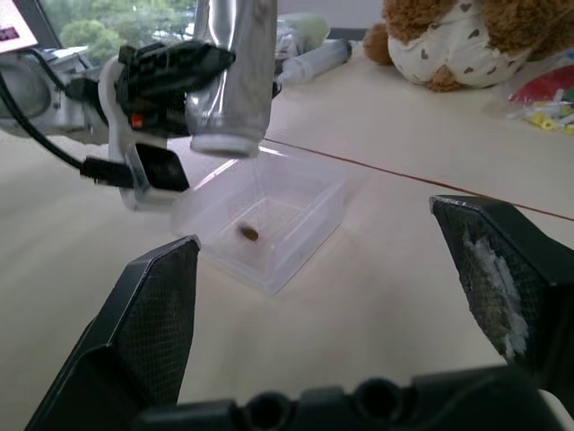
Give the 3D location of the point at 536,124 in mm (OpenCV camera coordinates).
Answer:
(264, -94, 365)

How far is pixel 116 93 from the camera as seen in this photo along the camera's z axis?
0.240m

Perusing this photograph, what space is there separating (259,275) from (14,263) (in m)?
0.206

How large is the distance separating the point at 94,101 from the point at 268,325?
0.205 meters

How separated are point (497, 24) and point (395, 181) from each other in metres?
0.208

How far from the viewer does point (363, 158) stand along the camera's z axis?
35.4cm

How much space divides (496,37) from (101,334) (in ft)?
1.486

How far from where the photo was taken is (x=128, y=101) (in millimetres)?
235

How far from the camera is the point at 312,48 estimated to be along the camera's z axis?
2.156 feet

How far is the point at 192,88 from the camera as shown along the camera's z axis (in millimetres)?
209

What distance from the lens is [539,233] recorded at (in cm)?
6.6

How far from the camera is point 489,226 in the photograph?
7.1 centimetres

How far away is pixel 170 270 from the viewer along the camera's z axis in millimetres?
83

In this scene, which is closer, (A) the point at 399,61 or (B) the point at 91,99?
(B) the point at 91,99

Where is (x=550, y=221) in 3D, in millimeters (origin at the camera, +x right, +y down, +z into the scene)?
(193, 5, 254)

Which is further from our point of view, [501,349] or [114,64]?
[114,64]

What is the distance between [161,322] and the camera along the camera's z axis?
0.073 m

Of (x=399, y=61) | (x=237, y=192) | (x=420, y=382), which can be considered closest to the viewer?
(x=420, y=382)

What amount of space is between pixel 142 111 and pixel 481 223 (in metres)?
0.228

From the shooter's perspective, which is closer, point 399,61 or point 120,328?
point 120,328

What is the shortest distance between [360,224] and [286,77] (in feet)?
1.076

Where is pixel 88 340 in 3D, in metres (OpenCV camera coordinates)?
(-0.033, 0.022, 0.060)

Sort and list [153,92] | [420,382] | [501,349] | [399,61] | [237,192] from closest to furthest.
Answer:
[420,382] → [501,349] → [153,92] → [237,192] → [399,61]
